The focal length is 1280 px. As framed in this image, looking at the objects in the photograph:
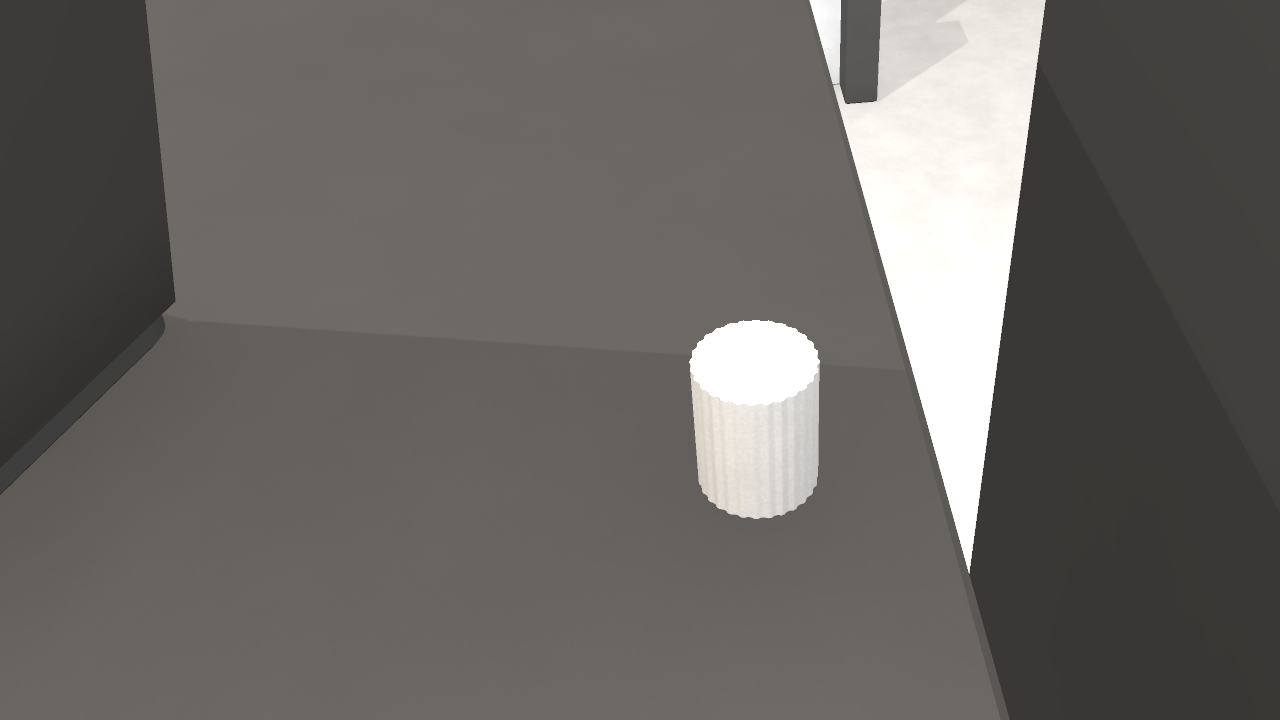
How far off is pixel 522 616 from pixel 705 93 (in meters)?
0.192

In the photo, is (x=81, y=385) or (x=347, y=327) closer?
(x=81, y=385)

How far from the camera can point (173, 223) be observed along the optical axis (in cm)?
34.8

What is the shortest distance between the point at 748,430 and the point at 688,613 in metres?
0.035

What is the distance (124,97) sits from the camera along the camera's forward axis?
254mm

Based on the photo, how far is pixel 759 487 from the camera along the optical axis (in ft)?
0.806

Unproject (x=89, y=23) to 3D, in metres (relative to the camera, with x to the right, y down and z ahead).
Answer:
(-0.101, -0.062, 0.234)

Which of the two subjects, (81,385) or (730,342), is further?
(81,385)

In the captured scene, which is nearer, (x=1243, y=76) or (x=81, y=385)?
(x=81, y=385)

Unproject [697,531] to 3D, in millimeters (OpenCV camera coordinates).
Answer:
(11, 33, 250)

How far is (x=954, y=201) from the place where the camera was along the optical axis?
182.9 cm

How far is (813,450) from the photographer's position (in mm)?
249

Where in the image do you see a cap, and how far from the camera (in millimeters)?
(756, 417), 233 millimeters

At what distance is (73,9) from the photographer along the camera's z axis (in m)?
0.229

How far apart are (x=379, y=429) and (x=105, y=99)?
0.283 ft

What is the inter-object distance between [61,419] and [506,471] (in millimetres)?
102

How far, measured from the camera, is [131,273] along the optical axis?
0.933 feet

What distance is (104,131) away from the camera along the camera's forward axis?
0.829 ft
